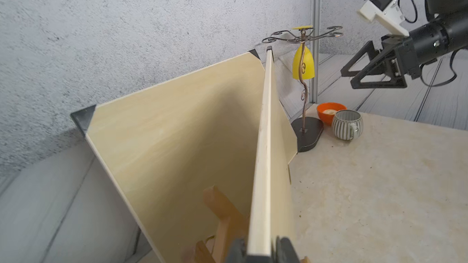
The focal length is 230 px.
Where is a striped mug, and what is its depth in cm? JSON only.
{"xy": [346, 123], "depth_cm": 66.5}
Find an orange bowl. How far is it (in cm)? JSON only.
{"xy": [326, 117], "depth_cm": 75.6}
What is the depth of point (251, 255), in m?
0.076
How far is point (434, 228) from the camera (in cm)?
43.1
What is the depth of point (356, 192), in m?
0.521
